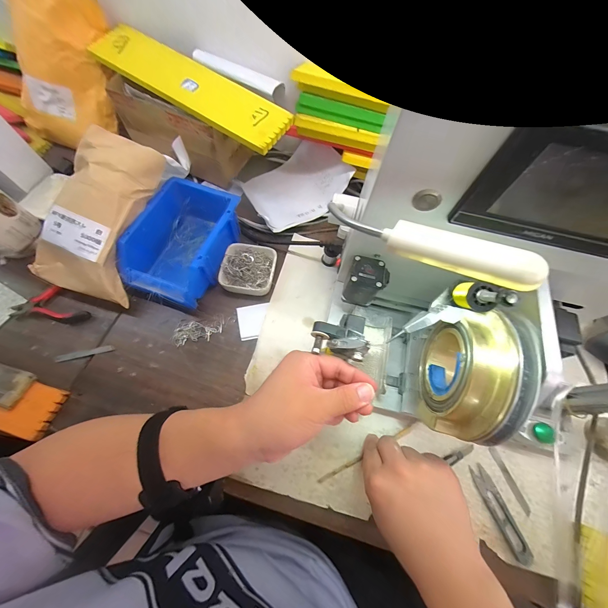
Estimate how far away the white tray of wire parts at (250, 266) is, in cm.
43.0
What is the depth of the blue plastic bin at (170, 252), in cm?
42.8
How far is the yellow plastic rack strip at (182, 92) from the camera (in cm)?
41.0
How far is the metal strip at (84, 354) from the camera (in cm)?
38.3
